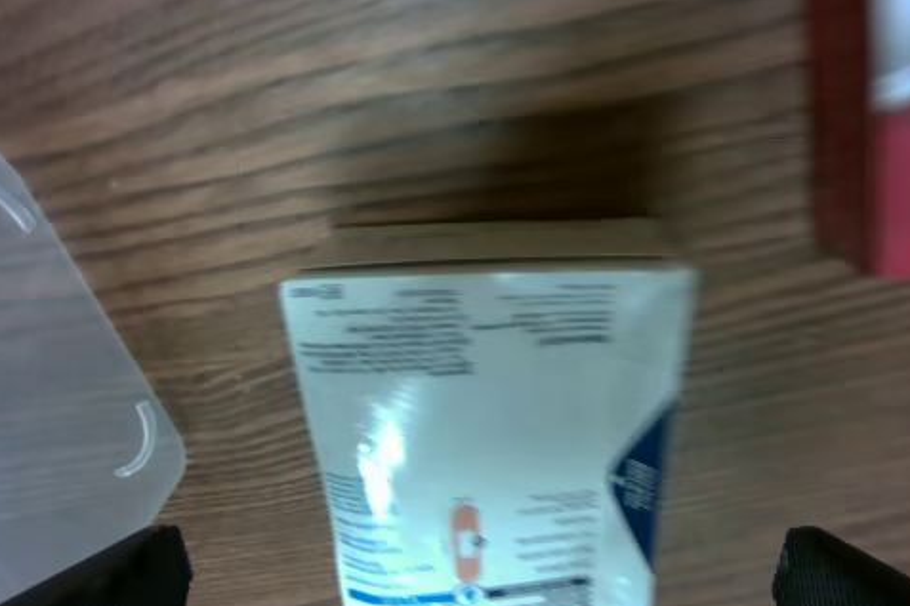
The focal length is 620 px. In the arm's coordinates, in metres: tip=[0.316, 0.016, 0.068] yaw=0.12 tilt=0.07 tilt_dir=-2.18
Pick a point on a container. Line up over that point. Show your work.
Container: pixel (27, 458)
Going straight down, the gripper lands at: (483, 408)
Offset right in the image ≈ -0.145 m
Offset up in the image ≈ -0.051 m
Image right, in the arm's axes = (cos(yaw), sin(yaw)) = (cos(0.12), sin(0.12)) = (0.993, 0.120)
Image up, in the arm's axes = (-sin(yaw), cos(yaw)) = (-0.120, 0.993)
Move = offset right · image right + offset up · image up = -0.145 · (0.993, 0.120) + (-0.051) · (-0.120, 0.993) = (-0.138, -0.068) m
Target = tip + move = (0.316, 0.016) + (-0.138, -0.068) = (0.178, -0.052) m
Distance to move = √((-0.138)² + (-0.068)²) = 0.154 m
Lined up before the move (within 0.02 m)? 0.154 ≥ 0.02, so no
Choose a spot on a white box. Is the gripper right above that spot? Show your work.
White box: pixel (489, 366)
Going straight down, the gripper lands at: (483, 408)
Offset right in the image ≈ 0.001 m
Offset up in the image ≈ 0.010 m
Image right, in the arm's axes = (cos(yaw), sin(yaw)) = (cos(0.12), sin(0.12)) = (0.993, 0.120)
Image up, in the arm's axes = (-sin(yaw), cos(yaw)) = (-0.120, 0.993)
Move = offset right · image right + offset up · image up = 0.001 · (0.993, 0.120) + 0.010 · (-0.120, 0.993) = (0.000, 0.010) m
Target = tip + move = (0.316, 0.016) + (0.000, 0.010) = (0.316, 0.026) m
Distance to move = √(0.000² + 0.010²) = 0.010 m
Lined up (within 0.02 m)? 0.010 < 0.02, so yes
